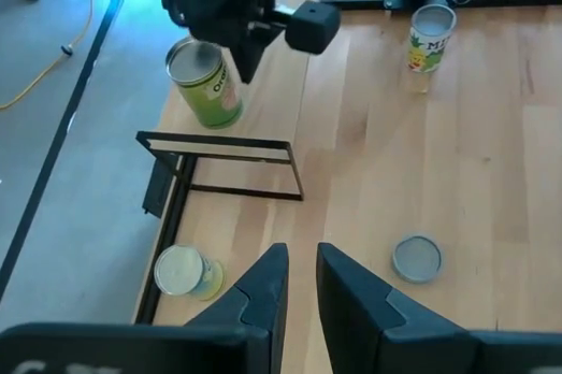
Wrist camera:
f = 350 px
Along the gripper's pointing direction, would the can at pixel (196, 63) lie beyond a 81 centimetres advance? No.
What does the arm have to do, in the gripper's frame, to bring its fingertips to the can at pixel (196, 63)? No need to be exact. 9 centimetres to the left / 6 centimetres up / 32 centimetres forward.
